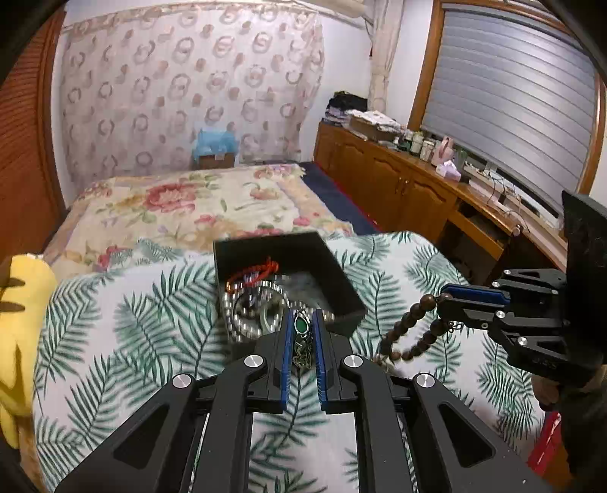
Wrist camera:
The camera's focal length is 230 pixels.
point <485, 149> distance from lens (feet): 3.7
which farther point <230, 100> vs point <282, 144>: point <282, 144>
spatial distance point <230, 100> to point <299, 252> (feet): 6.2
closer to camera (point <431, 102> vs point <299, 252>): point <299, 252>
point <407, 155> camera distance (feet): 4.8
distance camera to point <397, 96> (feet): 5.2
